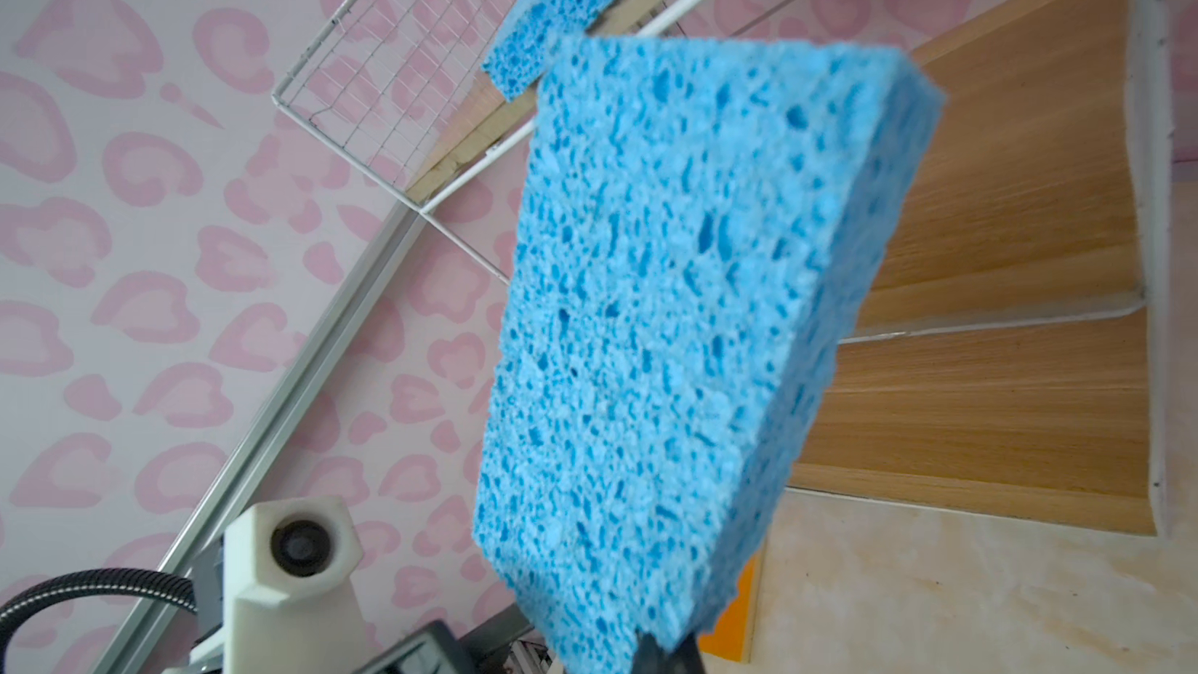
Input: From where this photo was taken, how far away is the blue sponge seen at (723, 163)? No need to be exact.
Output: About 7 cm.
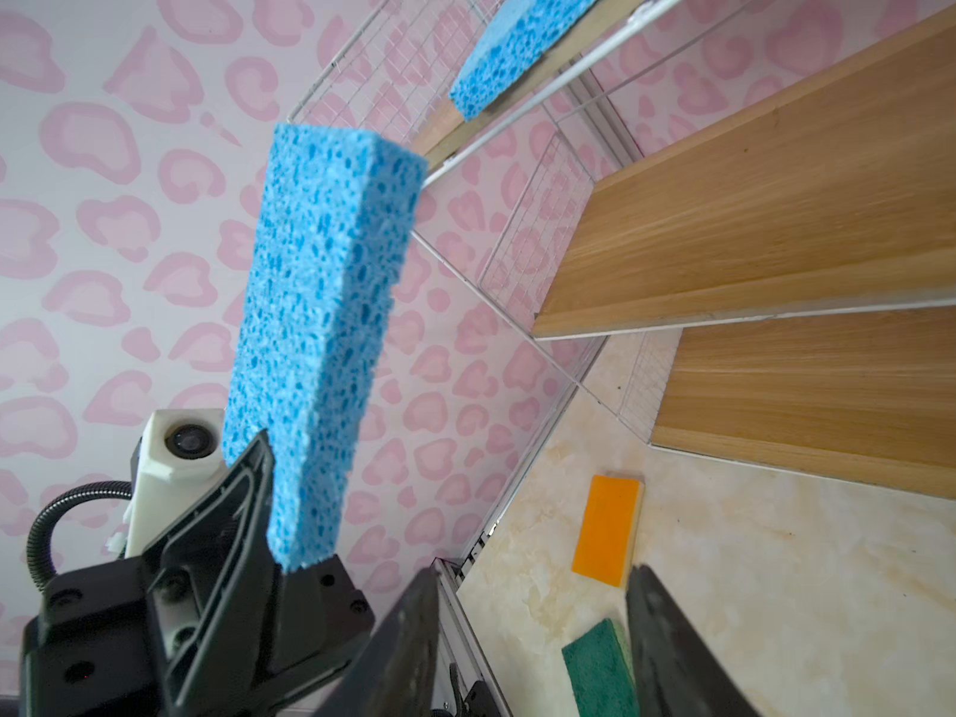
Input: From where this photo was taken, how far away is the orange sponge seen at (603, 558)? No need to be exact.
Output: About 48 cm.
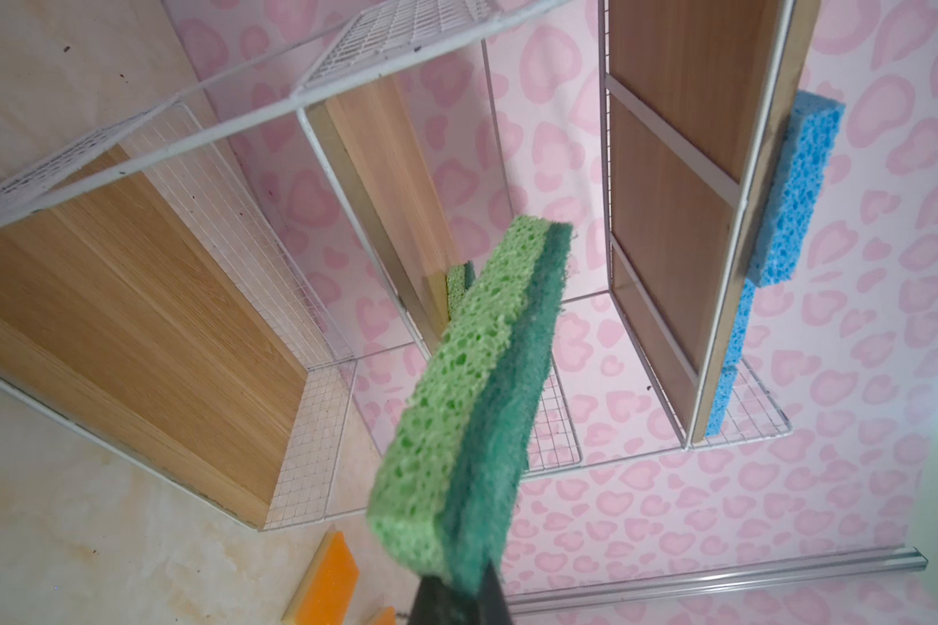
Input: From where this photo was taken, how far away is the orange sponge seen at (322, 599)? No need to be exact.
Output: About 43 cm.
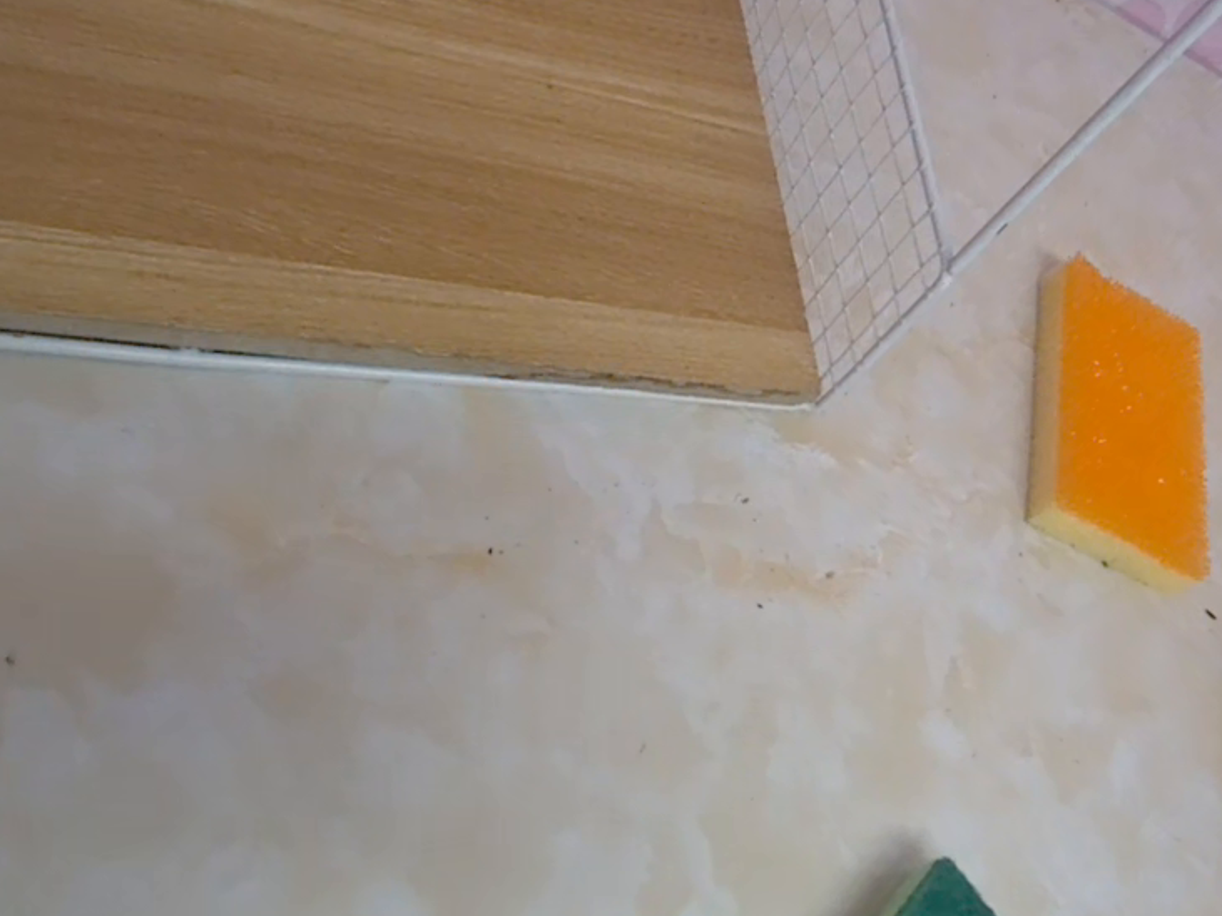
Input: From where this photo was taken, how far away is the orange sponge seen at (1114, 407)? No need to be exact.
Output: About 43 cm.
